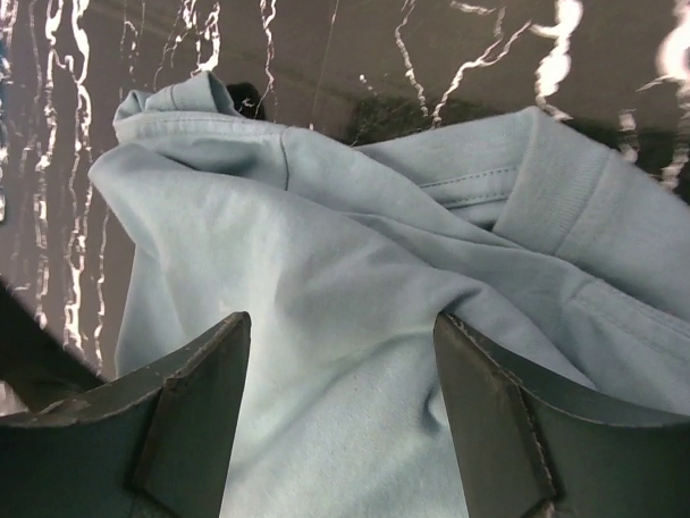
**Need the camera-distance difference: the point at (205,172) minus the point at (361,416). Report lengths in cm. Digits only.**
4.0

**Need the camera-distance difference: the point at (226,216) minus the point at (528,386). Report lengths in cm. Digits only.**
9.2

**Need the camera-distance difference: the point at (335,510) minus the point at (632,175). Report lengths in cm. Digits only.**
3.7

**Estimate depth: the point at (360,150). Report lengths in cm. Digits only.**
17.4

**Give the 3D distance separating the point at (335,510) and the point at (360,150). Report lengths in cm. Digits only.**
13.6

**Find the real distance, not the image one, between the point at (528,386) and the point at (632,175). Report lengths in cm. Digits only.**
7.7

**Checking: how far is the point at (226,216) from the point at (361,416) in cm? Digits only.**
9.2

